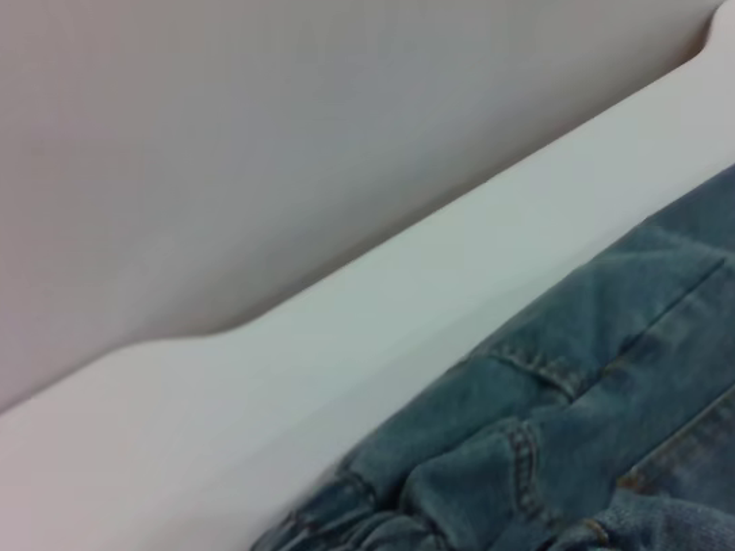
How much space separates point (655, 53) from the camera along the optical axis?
486 millimetres

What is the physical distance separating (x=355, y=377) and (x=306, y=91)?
0.12 m

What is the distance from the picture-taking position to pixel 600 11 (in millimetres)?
426

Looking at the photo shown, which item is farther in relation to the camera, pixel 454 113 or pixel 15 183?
pixel 454 113

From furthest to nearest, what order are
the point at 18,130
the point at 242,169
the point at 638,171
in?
the point at 638,171
the point at 242,169
the point at 18,130

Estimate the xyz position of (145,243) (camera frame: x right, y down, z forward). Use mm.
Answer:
(-93, -14, 347)

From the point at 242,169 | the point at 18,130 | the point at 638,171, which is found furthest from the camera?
the point at 638,171

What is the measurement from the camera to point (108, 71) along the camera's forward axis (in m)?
0.29

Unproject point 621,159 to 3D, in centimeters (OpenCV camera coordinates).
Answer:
(13.7, -6.3, 44.6)

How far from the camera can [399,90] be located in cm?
37.8

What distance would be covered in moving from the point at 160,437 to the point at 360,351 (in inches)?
3.63

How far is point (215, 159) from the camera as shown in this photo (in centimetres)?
34.0

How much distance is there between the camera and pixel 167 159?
325mm

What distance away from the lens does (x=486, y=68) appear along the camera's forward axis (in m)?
0.40

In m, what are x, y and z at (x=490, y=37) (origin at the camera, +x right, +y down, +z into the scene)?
(0.058, -0.112, 0.390)

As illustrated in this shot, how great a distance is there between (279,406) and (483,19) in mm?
197

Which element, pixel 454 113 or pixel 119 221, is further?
pixel 454 113

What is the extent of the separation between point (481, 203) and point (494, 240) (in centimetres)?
2.6

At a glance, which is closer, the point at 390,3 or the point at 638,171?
the point at 390,3

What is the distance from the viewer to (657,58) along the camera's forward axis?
1.610ft

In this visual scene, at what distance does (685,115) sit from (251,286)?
262 mm

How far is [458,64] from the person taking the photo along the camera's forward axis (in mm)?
390

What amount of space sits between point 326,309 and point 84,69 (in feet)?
0.49
